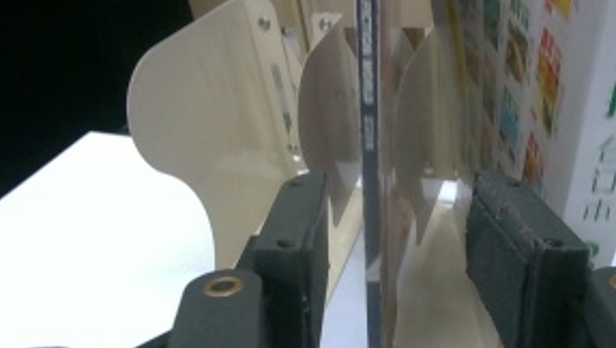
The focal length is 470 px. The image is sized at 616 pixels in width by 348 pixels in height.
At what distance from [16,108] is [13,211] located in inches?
39.56

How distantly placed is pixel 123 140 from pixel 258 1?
0.290m

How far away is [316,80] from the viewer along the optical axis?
0.973 feet

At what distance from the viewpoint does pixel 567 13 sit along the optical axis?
0.110 meters

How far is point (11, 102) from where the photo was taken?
1.322 metres

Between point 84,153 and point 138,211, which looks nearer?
point 138,211

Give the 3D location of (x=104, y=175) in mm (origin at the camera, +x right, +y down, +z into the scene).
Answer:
(-208, 1, 505)

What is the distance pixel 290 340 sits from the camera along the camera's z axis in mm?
77

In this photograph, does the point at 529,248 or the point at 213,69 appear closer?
the point at 529,248

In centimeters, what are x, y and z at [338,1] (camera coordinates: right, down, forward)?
(10.5, -57.9, 156.1)

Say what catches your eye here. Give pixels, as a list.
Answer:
- thin book (372,185)

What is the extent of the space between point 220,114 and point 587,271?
293 mm

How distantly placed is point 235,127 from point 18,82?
122.8cm

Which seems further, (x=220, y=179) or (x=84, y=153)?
(x=84, y=153)

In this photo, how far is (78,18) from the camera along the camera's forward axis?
141.8 centimetres

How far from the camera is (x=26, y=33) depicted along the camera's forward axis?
1327 millimetres

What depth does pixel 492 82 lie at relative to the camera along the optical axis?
0.199 meters

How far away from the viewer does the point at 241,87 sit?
0.355 meters
